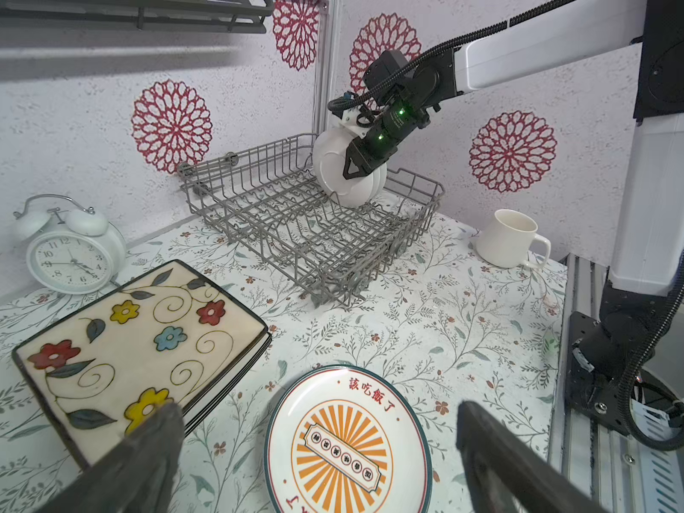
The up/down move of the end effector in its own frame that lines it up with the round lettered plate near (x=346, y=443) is 0.241 m down.
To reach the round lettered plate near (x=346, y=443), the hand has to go right.
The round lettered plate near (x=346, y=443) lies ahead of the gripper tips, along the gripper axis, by 0.140 m.
